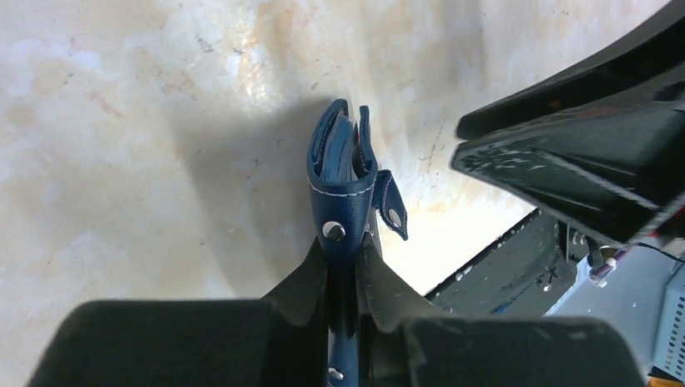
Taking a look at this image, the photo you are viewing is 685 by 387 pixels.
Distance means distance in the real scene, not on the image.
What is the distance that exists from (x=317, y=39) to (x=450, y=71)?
86 mm

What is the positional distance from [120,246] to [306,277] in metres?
0.079

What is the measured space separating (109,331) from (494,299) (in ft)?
0.984

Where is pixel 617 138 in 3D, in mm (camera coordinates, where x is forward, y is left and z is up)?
(136, -106, 21)

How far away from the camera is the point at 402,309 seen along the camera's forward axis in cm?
7.4

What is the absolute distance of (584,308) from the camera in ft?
1.321

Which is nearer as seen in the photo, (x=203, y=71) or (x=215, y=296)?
(x=203, y=71)

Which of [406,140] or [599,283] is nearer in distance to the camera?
[406,140]

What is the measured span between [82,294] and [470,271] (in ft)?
0.750

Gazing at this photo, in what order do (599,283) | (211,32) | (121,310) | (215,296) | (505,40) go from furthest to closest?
(599,283) > (505,40) > (215,296) > (211,32) > (121,310)

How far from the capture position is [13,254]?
0.375 ft

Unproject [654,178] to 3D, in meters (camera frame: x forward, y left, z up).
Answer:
(0.138, -0.122, 0.006)

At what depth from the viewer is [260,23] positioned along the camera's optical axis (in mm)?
138

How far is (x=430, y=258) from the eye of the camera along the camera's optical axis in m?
0.233

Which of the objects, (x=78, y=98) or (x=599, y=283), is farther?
(x=599, y=283)

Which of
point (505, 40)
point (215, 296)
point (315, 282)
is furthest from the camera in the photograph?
point (505, 40)

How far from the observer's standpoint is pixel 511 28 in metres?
0.221

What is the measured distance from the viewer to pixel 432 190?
218mm

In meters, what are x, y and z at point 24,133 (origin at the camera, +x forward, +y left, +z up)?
(0.108, 0.096, 0.018)

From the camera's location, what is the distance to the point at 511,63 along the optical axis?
0.229 meters

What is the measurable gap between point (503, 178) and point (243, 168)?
0.376ft

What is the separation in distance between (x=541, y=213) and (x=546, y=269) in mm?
59

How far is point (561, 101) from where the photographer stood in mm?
158
